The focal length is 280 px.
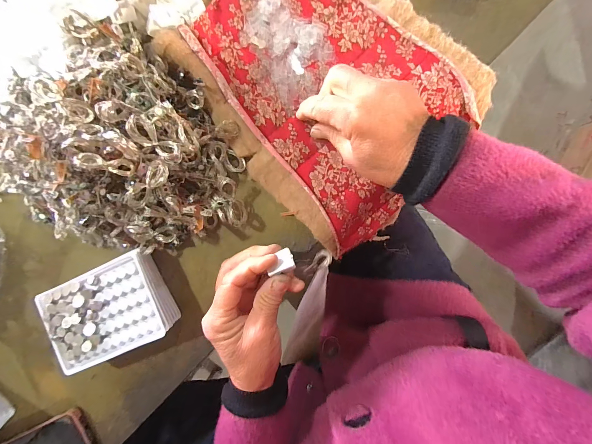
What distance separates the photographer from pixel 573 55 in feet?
3.023

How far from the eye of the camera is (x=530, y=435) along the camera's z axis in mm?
182

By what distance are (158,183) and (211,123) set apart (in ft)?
0.307

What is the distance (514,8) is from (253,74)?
27.4 centimetres

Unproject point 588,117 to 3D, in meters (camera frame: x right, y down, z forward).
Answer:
(0.949, -0.341, 0.916)

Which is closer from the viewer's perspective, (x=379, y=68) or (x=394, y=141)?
(x=394, y=141)

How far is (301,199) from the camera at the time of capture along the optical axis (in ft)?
1.003

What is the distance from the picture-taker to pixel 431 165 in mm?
222

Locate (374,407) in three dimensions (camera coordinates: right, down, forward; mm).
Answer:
(75, 177, 269)

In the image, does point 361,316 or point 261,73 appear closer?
point 261,73

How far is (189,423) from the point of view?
1.554 ft

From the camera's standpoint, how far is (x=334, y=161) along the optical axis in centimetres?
30.3

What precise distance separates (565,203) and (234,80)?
316mm

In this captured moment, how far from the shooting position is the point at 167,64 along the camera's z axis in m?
0.289

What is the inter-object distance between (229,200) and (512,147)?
10.16 inches

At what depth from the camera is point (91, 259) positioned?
14.07 inches

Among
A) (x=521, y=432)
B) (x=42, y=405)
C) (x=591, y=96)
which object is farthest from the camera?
(x=591, y=96)

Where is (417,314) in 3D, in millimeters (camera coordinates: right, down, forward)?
(173, 131, 401)

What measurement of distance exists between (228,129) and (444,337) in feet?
1.173

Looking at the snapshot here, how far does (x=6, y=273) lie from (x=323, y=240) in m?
0.388

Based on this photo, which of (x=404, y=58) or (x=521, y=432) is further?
(x=404, y=58)

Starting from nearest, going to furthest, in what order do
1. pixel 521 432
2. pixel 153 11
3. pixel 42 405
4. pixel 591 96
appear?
pixel 521 432, pixel 153 11, pixel 42 405, pixel 591 96

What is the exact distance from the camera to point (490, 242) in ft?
0.809
